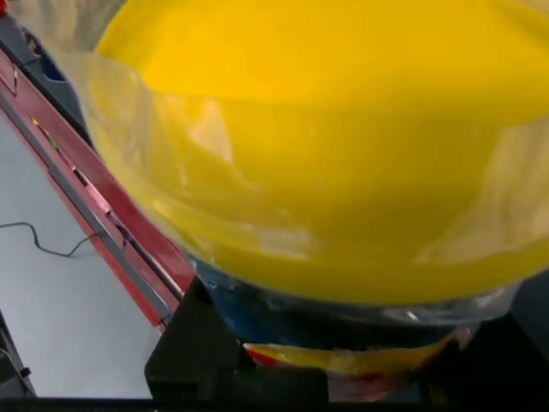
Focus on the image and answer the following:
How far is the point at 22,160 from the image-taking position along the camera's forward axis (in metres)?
1.661

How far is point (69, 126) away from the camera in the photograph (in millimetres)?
443

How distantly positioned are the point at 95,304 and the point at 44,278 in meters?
0.231

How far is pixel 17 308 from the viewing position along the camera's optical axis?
1288mm

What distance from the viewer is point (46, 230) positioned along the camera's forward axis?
1.448 metres

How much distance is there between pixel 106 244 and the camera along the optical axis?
51.16 inches

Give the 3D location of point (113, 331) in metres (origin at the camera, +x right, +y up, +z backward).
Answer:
(-0.497, -0.390, -1.207)

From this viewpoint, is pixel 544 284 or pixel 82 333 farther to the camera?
pixel 82 333

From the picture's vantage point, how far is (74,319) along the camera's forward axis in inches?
48.88

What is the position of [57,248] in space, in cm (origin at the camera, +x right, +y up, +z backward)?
(-77.0, -15.4, -139.7)

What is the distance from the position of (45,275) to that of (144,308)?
428 millimetres

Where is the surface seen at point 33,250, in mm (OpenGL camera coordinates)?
(-858, -158, -1405)

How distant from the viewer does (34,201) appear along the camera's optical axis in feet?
5.012

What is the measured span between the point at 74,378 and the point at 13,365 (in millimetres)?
826

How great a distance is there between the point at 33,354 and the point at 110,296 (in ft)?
0.855

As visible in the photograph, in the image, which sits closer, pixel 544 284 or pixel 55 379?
pixel 544 284

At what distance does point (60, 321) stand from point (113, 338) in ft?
0.655

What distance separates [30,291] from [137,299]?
412 mm

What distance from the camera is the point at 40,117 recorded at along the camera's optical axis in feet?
1.633

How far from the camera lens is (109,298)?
49.92 inches
